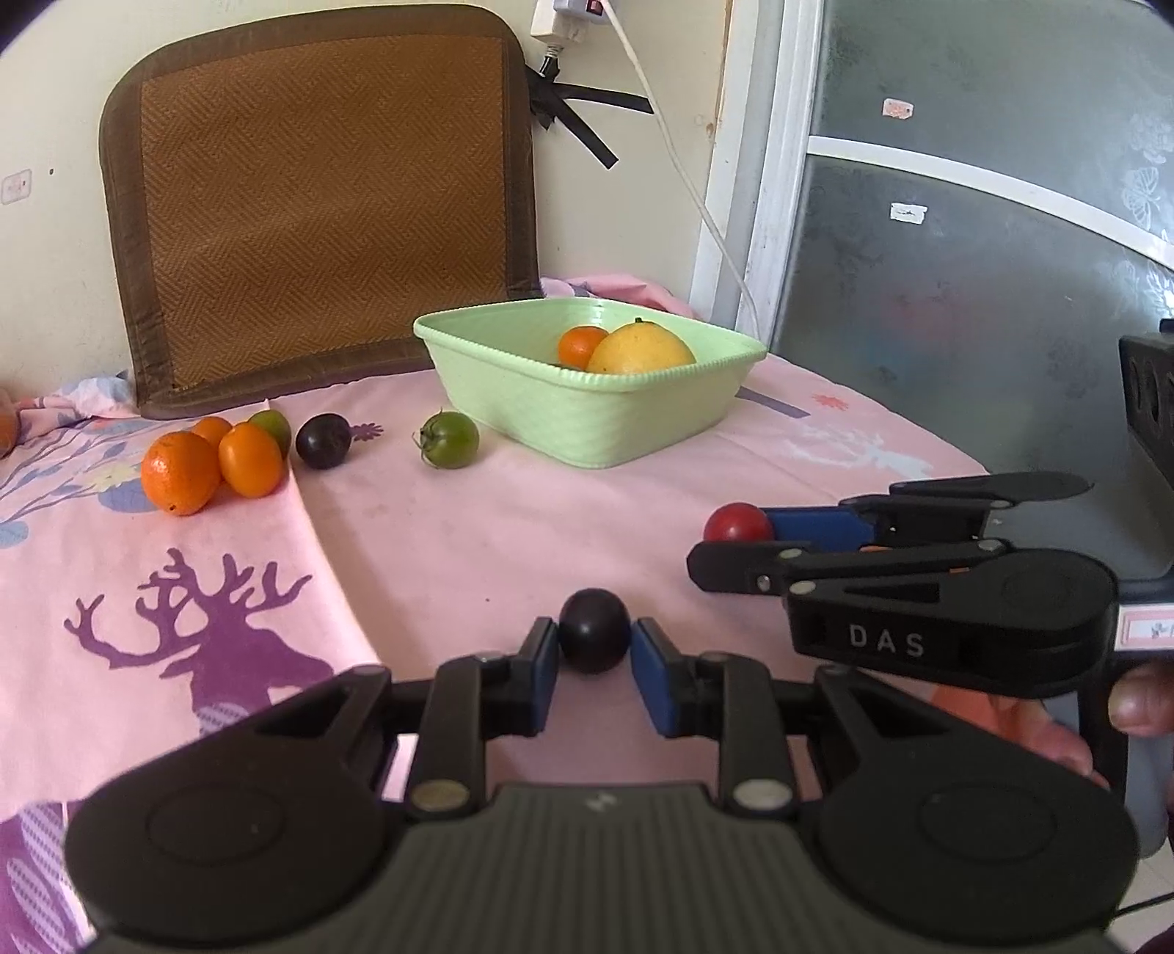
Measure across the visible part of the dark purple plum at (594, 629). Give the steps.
Physical size ≈ 2.5 cm
Edge pixels: (594, 588), (594, 674)
Size in the image = 674 - 588 = 86 px
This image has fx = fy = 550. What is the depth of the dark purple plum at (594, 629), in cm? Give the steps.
Depth = focal length * physical size / size in the image = 550 * 2.5 / 86 = 16.0 cm
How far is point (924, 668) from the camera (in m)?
0.108
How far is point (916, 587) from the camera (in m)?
0.118
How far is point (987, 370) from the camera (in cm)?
42.5
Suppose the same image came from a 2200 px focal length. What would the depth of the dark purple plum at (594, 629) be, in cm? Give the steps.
Depth = focal length * physical size / size in the image = 2200 * 2.5 / 86 = 64.0 cm
